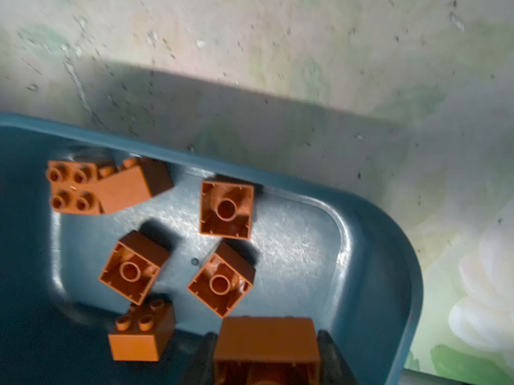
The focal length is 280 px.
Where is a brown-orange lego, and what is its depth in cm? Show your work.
Position in the image: (265, 355)
Edge pixels: (213, 368), (320, 368)
Size in the image = 320 - 213 = 107 px
Real size: about 2.8 cm
Depth = focal length * real size / size in the image = 280 * 2.8 / 107 = 7.3 cm
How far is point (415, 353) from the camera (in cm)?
20.4
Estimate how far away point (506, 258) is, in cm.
18.5
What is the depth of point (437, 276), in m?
0.19
